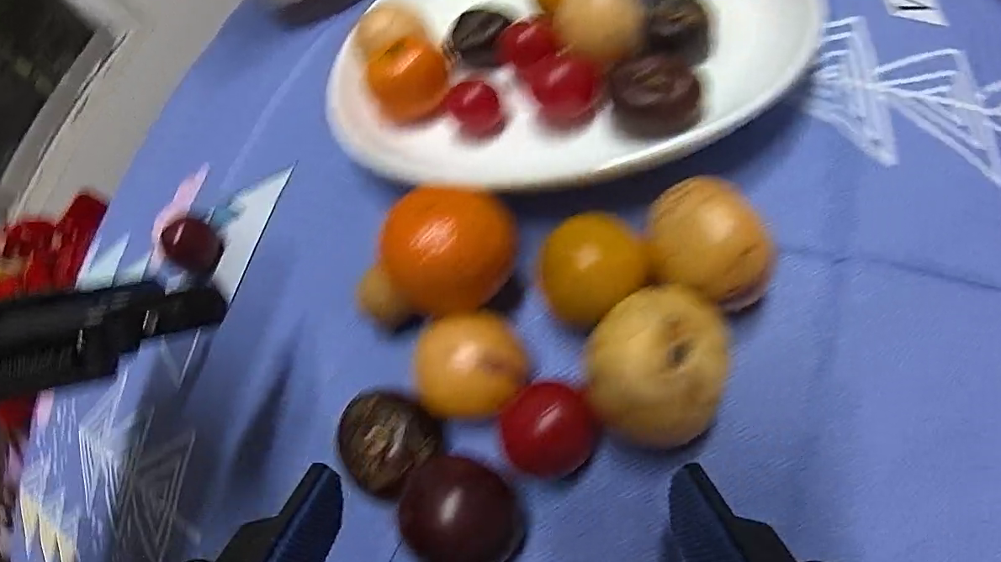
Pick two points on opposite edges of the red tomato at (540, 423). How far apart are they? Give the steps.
Real span ≈ 3.0 cm
Opposite edges: (514, 399), (585, 464)
Span in pixels = √((585 - 514)² + (464 - 399)²) = 96 px
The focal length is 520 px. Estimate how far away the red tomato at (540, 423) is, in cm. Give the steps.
Distance from the camera = focal length × real span / span in pixels = 520 × 3.0 / 96 = 16.2 cm
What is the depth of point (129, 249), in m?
0.35
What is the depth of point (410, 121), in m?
0.25
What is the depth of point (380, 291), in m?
0.19
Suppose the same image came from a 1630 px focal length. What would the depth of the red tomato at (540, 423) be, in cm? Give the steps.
Distance from the camera = focal length × real span / span in pixels = 1630 × 3.0 / 96 = 50.9 cm
